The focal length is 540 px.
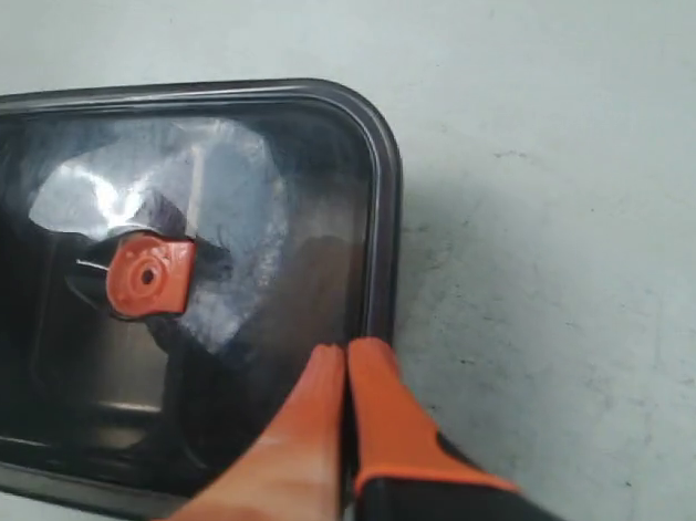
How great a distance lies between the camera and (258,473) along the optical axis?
0.072 m

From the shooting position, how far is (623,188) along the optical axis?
232 millimetres

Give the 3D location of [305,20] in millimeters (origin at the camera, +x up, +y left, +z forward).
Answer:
(132, 23, 296)

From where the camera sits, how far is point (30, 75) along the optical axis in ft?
1.123

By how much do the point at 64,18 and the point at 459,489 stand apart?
38.6cm

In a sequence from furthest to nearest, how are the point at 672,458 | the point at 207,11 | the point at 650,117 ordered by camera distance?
the point at 207,11
the point at 650,117
the point at 672,458

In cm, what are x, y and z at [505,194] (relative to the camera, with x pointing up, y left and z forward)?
(3.0, -7.1, 24.5)

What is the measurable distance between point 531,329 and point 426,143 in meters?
0.098

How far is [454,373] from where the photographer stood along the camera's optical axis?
0.235m

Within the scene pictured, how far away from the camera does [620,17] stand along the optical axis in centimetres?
24.9

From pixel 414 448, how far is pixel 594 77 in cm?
22.5

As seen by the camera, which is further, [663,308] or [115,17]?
[115,17]

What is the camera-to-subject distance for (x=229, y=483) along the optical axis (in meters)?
0.070

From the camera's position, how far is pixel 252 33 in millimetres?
303

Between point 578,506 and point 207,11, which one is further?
point 207,11

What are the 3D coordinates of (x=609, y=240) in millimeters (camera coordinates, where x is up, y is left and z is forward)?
(8, -109, 229)

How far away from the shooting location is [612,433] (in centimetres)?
21.5

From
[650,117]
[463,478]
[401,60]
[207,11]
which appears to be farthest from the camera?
[207,11]

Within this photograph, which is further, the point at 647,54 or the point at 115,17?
the point at 115,17

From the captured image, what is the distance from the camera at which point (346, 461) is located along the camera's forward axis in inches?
4.16

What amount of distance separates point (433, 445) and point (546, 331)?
0.542ft

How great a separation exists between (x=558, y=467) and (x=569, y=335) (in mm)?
51

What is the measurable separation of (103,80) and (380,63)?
0.559 ft
